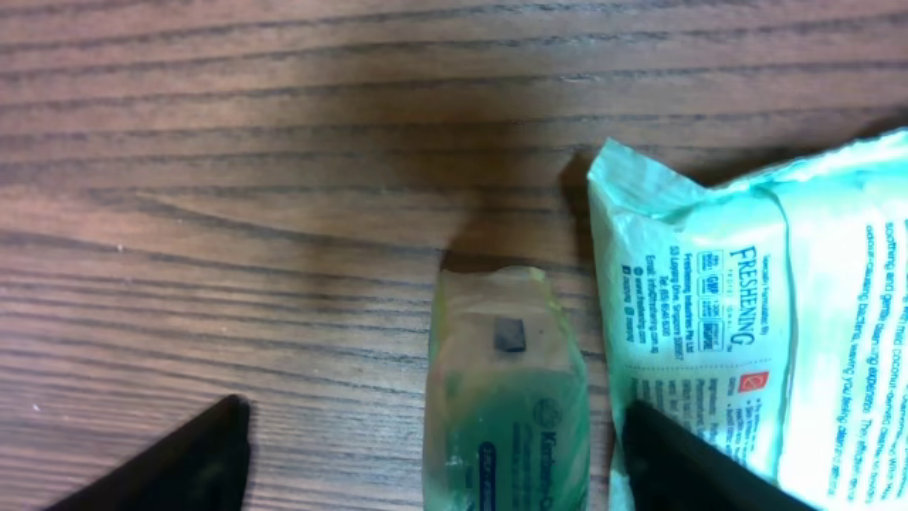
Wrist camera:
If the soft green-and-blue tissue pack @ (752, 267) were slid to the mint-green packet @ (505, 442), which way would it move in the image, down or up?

Down

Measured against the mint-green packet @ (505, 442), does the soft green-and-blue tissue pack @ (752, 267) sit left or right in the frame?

Right

